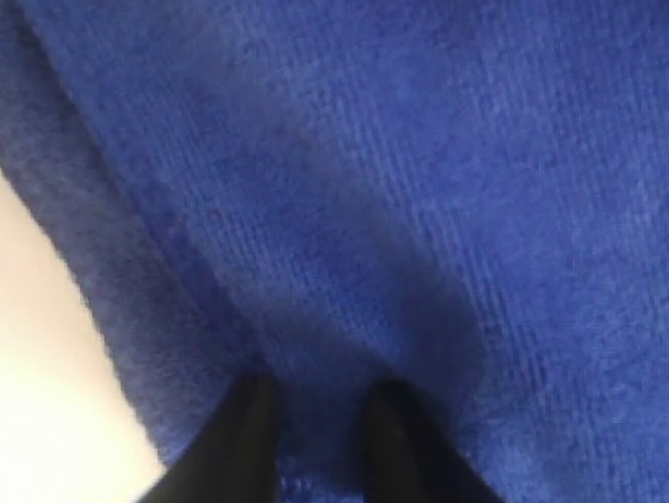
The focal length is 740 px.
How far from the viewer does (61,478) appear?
130 mm

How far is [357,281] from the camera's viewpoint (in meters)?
0.106

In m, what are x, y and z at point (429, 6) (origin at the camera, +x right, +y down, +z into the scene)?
(0.012, -0.031, 0.096)

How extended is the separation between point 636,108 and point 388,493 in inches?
2.33

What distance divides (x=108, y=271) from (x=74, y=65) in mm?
29

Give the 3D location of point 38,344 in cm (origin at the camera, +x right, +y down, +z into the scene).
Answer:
(-4.8, 1.5, 12.1)

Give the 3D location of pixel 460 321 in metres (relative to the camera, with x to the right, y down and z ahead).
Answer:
(0.018, 0.010, 0.106)

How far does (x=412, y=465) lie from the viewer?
90mm

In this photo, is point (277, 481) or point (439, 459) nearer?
point (439, 459)

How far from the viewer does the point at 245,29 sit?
0.095m

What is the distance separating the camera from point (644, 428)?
0.108 meters

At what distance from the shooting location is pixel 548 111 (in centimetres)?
9.9

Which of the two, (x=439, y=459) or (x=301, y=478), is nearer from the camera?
(x=439, y=459)

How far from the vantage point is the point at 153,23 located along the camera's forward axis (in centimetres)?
9.7

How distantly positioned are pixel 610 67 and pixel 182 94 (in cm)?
5.6

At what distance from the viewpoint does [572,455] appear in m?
0.109

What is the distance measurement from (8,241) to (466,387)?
7.3cm

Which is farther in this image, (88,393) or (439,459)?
(88,393)

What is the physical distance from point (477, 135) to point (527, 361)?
3.2 centimetres

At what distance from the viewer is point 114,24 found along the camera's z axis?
0.322 feet

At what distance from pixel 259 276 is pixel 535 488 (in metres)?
0.052
